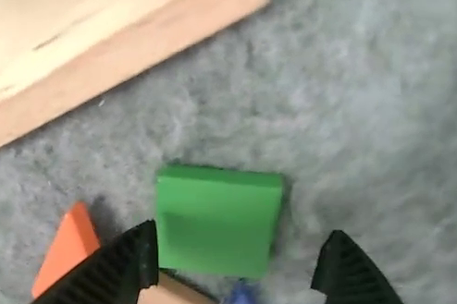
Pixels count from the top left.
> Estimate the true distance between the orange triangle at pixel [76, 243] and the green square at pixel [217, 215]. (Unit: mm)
46
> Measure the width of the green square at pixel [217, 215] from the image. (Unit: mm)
36
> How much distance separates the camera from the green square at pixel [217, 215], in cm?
12.1
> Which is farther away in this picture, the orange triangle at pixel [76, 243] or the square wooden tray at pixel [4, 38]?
orange triangle
